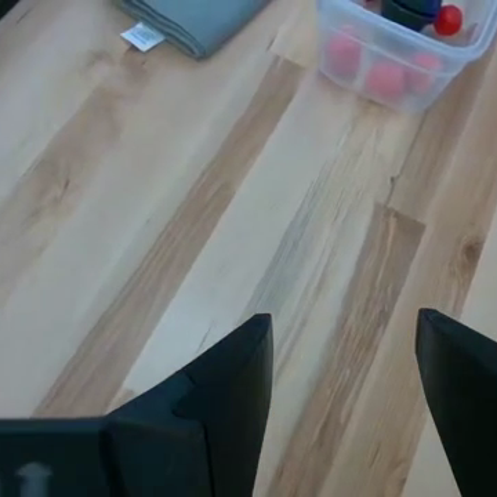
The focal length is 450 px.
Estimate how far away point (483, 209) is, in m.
0.333
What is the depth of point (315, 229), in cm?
31.0
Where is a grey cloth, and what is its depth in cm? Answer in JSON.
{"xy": [196, 22], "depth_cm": 33.8}
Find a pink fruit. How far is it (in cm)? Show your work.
Pixel: (387, 78)
Opposite edges: (366, 76), (405, 85)
Span in the image = sqrt((405 - 366)^2 + (85 - 76)^2) = 40 px
Real span: about 2.9 cm
Depth = focal length * real span / span in the image = 450 * 2.9 / 40 = 32.6 cm
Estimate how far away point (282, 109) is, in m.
0.341
